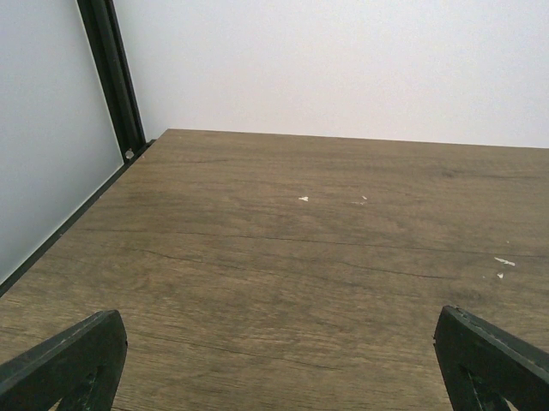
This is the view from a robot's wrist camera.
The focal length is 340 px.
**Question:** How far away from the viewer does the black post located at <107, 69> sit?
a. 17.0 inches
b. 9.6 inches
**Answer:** a. 17.0 inches

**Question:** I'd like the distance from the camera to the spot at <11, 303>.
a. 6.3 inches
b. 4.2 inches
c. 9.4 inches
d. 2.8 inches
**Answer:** c. 9.4 inches

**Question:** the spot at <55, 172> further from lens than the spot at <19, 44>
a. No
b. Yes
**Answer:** b. Yes

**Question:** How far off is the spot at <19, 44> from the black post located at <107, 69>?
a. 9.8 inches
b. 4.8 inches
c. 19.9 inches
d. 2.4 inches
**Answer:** b. 4.8 inches

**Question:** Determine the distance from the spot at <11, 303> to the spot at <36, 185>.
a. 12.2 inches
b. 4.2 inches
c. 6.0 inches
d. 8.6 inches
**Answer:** c. 6.0 inches

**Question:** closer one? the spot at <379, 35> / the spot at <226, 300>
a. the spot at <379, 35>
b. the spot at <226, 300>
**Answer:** b. the spot at <226, 300>

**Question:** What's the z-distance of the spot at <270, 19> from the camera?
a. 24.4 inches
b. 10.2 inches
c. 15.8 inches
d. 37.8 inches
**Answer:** c. 15.8 inches

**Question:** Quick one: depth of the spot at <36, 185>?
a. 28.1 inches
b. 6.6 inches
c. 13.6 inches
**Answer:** c. 13.6 inches

